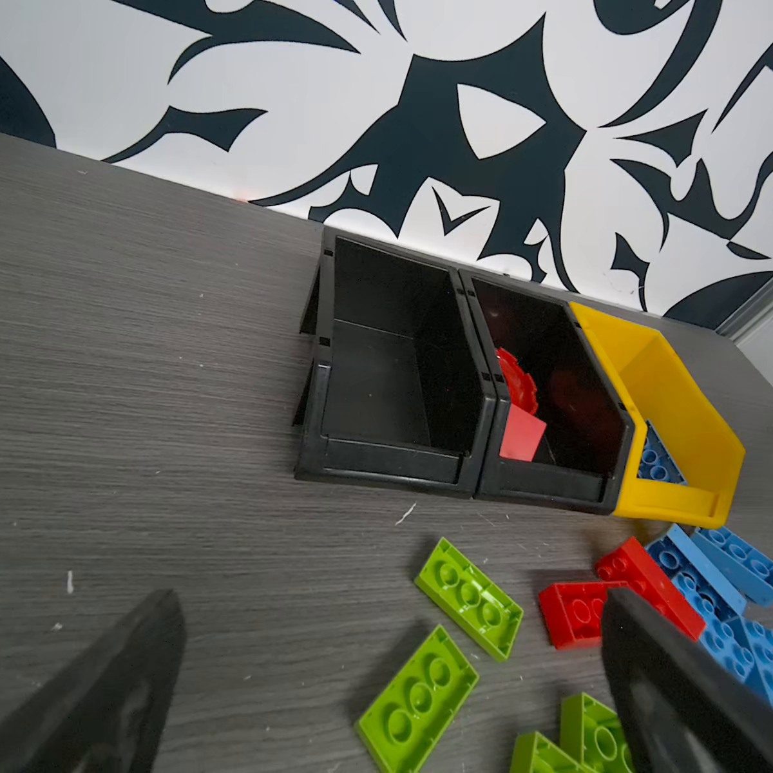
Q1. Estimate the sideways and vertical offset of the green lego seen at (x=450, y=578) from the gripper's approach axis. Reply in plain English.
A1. To center the green lego seen at (x=450, y=578) on the tool axis, the gripper moves 4.3 cm to the right and 14.3 cm down.

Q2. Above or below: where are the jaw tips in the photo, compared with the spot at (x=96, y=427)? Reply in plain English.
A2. The jaw tips appear below the spot at (x=96, y=427) in the photo.

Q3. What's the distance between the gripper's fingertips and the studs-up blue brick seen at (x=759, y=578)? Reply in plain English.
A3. Measured at the fingertips, my distance to the studs-up blue brick seen at (x=759, y=578) is 40.0 cm.

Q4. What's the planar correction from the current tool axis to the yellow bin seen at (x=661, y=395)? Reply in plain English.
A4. The in-plane displacement from the gripper axis to the yellow bin seen at (x=661, y=395) amounts to 27.8 cm to the right and 12.6 cm down.

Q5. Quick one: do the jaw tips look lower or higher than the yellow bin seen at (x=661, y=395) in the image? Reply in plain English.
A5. In the image, the jaw tips appear lower than the yellow bin seen at (x=661, y=395).

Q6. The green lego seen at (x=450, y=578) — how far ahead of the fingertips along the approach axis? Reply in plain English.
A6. Only counting the approach direction, the green lego seen at (x=450, y=578) is forward of the fingertip plane by 12.6 cm.

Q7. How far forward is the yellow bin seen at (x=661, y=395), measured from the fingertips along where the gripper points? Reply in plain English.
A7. To be level with the yellow bin seen at (x=661, y=395), the gripper must still advance 30.9 cm.

